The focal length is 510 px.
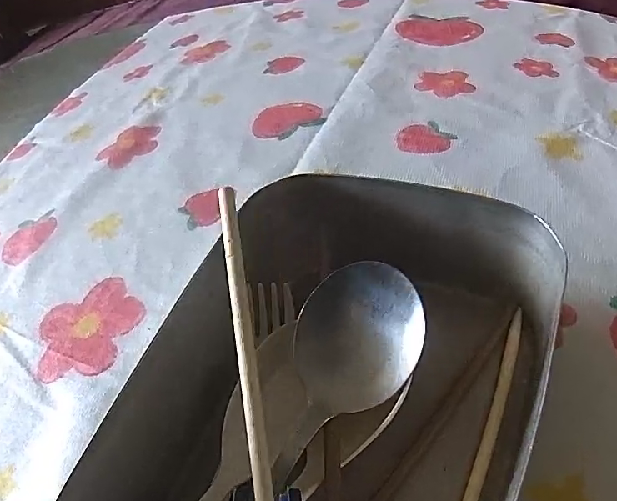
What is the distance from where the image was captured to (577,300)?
207 millimetres

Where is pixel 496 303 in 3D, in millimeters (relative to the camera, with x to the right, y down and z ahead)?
(78, 19, 204)

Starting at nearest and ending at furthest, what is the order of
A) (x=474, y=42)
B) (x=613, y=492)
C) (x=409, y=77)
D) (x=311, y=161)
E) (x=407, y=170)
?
1. (x=613, y=492)
2. (x=407, y=170)
3. (x=311, y=161)
4. (x=409, y=77)
5. (x=474, y=42)

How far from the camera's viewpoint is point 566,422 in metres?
0.169

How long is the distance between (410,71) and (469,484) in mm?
313

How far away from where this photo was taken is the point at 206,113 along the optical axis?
0.393 meters

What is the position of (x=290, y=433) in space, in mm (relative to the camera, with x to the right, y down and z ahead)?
(-6, 59, 159)

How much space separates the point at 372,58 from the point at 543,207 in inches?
8.52

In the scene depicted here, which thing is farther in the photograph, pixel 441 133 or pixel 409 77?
pixel 409 77

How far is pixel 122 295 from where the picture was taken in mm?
264

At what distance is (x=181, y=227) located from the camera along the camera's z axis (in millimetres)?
293

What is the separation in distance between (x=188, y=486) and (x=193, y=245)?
0.139 meters

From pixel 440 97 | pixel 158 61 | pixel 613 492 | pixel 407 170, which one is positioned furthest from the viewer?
pixel 158 61

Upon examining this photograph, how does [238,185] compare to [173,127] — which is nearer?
[238,185]

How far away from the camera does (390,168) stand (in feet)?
0.962

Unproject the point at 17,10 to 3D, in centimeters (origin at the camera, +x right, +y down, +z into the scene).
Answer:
(-99.3, -95.0, 151.5)

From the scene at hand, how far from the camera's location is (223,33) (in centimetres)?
53.2

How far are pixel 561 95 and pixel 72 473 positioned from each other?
36.9cm

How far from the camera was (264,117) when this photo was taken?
1.195 feet

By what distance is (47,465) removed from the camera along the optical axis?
0.197 meters

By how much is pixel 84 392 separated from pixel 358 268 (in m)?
0.146

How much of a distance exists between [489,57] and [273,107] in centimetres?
17.9

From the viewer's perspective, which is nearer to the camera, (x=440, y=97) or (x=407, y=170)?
(x=407, y=170)
